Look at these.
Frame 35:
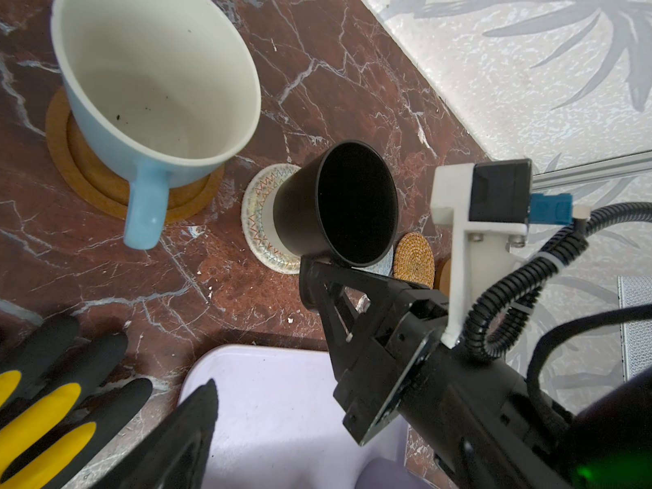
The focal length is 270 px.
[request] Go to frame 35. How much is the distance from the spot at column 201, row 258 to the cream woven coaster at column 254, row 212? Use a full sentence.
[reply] The vector from the spot at column 201, row 258 to the cream woven coaster at column 254, row 212 has a length of 60 mm.
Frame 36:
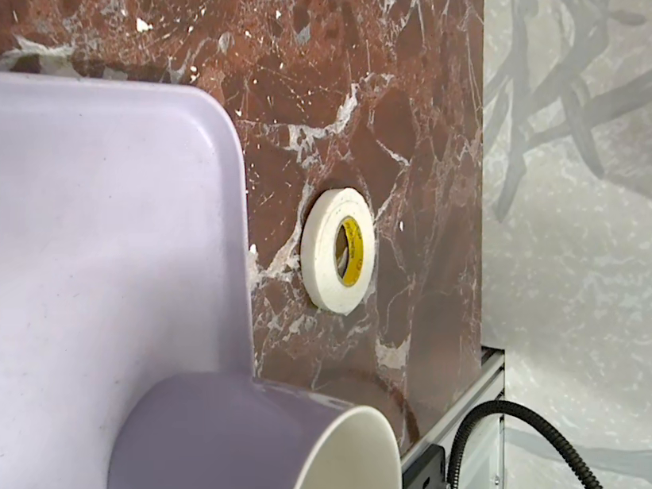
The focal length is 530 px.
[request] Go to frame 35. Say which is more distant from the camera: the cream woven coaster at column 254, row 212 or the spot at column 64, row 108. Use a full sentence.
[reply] Between the cream woven coaster at column 254, row 212 and the spot at column 64, row 108, the object deeper in the scene is the cream woven coaster at column 254, row 212.
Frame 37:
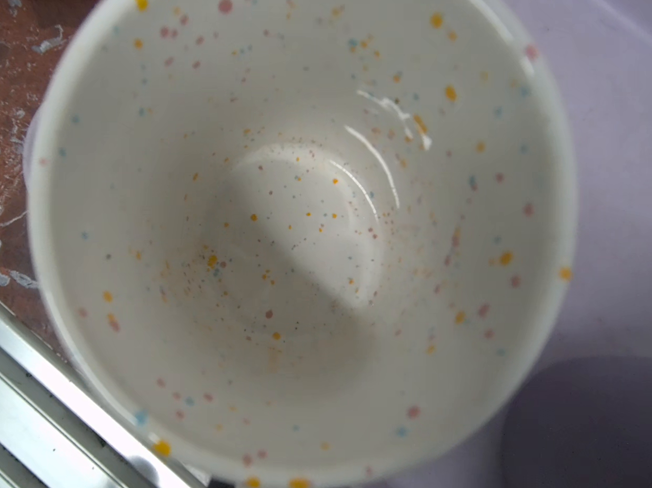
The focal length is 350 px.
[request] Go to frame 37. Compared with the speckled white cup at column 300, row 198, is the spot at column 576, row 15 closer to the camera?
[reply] no
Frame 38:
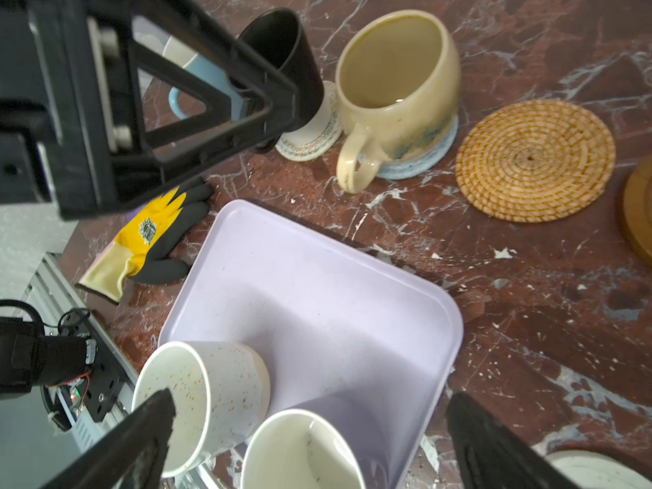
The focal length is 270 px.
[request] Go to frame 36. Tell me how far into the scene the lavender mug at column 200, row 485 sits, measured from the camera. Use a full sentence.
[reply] The z-distance from the camera to the lavender mug at column 200, row 485 is 175 mm.
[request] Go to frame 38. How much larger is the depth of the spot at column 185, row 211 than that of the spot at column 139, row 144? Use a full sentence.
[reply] Along the depth axis, the spot at column 185, row 211 lies beyond the spot at column 139, row 144 by 286 mm.
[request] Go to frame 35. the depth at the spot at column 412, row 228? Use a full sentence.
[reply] From the lens, the spot at column 412, row 228 is about 437 mm away.
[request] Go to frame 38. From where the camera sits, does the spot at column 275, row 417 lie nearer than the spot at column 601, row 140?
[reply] yes
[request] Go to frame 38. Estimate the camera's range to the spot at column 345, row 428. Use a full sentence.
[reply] Relative to the camera, the spot at column 345, row 428 sits at a depth of 178 mm.
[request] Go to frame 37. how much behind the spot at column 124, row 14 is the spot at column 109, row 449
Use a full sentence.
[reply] Measured from the camera, the spot at column 109, row 449 sits behind the spot at column 124, row 14 by 84 mm.
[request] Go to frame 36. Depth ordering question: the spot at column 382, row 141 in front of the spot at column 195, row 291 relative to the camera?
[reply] no
